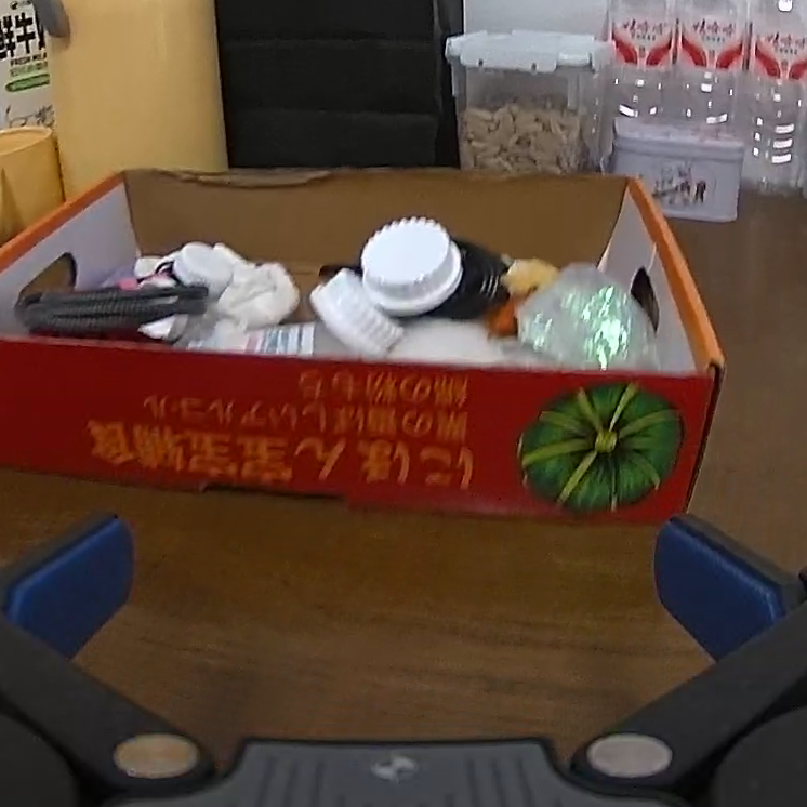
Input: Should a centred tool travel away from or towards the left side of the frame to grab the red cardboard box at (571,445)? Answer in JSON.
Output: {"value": "away from"}
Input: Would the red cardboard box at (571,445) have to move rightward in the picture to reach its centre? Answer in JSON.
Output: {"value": "no"}
